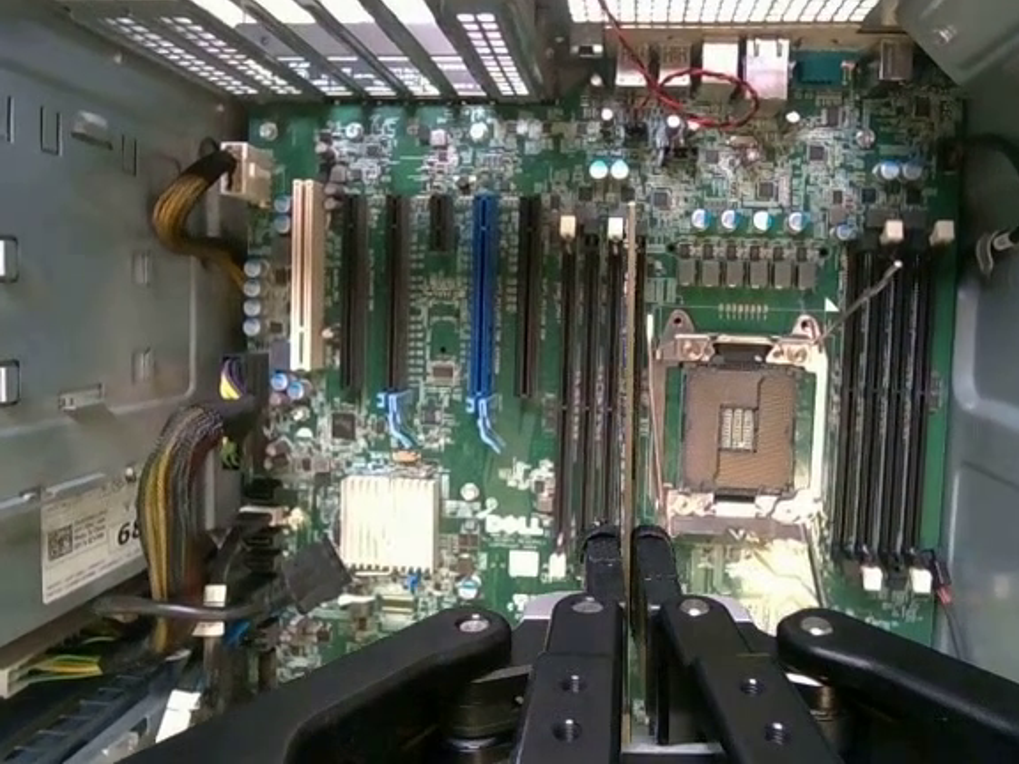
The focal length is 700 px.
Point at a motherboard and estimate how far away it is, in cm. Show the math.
Location: (540, 322)
Endpoints: (272, 379), (950, 341)
Apparent span = sqrt((950 - 272)^2 + (379 - 341)^2) = 679 px
Physical span: about 30.5 cm
Depth = focal length * physical span / apparent span = 700 * 30.5 / 679 = 31.4 cm
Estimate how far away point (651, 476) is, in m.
0.32
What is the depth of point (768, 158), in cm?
30.5
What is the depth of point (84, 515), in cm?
24.7
